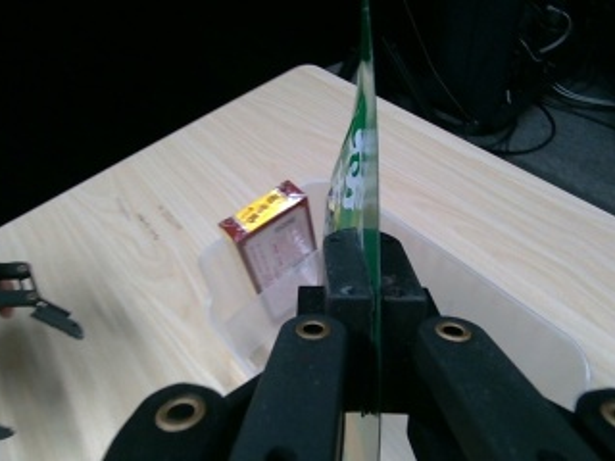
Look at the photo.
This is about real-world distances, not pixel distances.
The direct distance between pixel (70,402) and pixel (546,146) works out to 1532 millimetres.
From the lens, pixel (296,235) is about 305 millimetres away.
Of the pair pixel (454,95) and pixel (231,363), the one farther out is pixel (454,95).
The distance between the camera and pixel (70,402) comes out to 347 millimetres.
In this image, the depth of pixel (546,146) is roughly 1409 millimetres.
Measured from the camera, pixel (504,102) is 1449 millimetres away.
